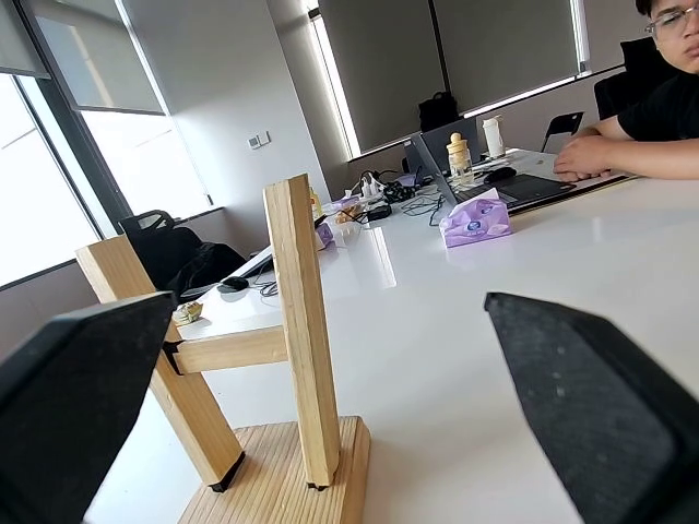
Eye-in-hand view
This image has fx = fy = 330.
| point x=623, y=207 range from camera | 572mm |
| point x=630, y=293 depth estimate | 354mm |
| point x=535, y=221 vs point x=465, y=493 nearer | point x=465, y=493 |
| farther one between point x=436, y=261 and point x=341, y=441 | point x=436, y=261 |
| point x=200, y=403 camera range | 251mm |
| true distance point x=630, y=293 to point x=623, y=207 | 316mm |
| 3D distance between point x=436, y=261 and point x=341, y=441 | 452mm |
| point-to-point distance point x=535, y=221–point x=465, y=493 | 599mm |
